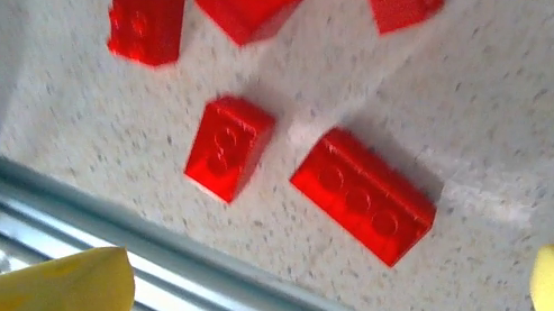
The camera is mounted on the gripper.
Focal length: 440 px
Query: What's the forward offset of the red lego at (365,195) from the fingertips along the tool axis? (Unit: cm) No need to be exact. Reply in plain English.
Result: The red lego at (365,195): 9 centimetres.
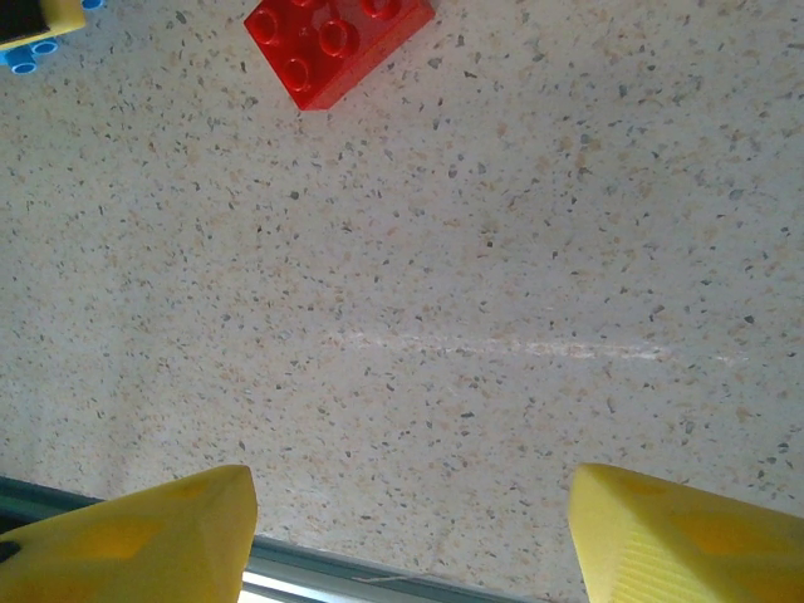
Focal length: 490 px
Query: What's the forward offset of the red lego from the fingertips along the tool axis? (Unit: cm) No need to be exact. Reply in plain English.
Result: The red lego: 9 centimetres.
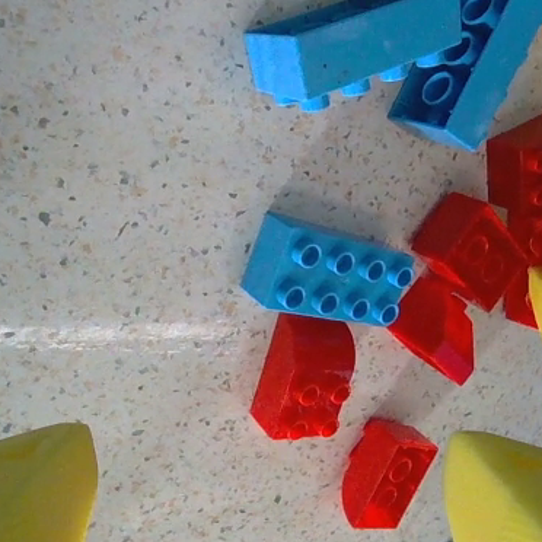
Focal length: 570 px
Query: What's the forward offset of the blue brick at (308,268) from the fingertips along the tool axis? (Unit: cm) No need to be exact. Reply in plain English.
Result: The blue brick at (308,268): 11 centimetres.
